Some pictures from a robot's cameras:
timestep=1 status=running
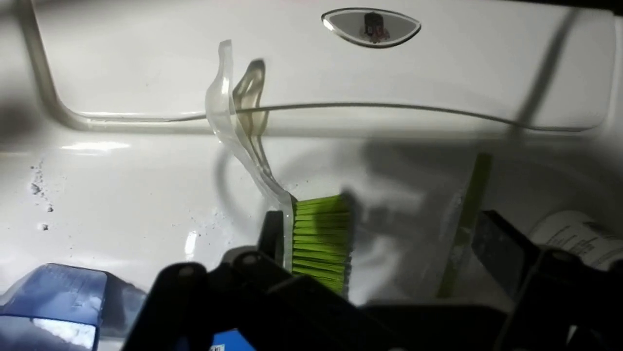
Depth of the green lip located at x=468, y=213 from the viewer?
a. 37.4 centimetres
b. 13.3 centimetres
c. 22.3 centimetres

a

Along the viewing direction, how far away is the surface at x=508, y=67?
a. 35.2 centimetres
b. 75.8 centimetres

a

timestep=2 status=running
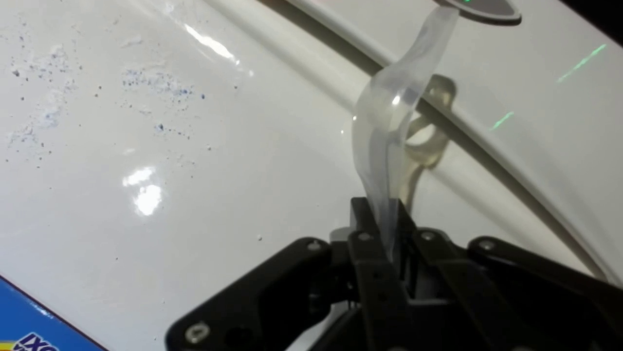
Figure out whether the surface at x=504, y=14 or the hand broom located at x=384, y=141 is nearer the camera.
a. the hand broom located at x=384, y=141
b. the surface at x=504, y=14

a

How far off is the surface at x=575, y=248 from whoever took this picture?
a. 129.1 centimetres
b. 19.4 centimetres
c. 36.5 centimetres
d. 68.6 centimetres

b

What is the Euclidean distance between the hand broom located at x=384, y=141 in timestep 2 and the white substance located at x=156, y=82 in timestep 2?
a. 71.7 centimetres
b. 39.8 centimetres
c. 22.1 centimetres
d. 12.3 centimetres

d

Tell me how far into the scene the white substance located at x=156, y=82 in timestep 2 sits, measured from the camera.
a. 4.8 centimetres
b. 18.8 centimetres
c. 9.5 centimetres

b

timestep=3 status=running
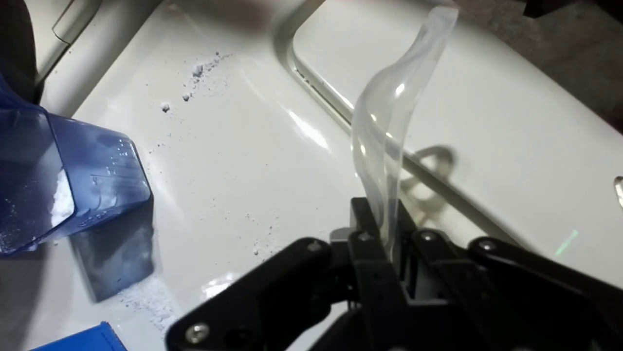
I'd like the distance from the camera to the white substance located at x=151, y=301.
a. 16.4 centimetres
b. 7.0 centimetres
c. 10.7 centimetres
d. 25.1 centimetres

d

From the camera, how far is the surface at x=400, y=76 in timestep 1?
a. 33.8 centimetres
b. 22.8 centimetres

a

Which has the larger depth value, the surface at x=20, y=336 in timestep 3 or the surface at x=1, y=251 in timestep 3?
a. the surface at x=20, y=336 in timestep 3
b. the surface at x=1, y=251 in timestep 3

a

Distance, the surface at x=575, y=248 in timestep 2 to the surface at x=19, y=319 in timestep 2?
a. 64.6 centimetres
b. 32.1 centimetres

b

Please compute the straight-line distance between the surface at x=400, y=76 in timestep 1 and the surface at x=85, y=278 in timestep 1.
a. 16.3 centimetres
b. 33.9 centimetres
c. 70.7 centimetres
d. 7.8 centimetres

b

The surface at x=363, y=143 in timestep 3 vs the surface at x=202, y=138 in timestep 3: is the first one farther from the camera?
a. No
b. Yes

a

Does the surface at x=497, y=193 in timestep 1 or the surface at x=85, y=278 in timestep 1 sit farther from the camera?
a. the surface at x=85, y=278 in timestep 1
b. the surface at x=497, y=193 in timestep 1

b

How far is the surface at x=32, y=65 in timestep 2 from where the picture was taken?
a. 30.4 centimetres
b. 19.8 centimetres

b

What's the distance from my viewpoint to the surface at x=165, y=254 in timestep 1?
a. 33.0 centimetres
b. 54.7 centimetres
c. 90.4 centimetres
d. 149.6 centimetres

a

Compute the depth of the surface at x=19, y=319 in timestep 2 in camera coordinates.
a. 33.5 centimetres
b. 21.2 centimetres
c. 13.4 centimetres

b

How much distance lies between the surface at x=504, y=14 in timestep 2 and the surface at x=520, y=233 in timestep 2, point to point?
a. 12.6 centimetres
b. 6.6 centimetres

a

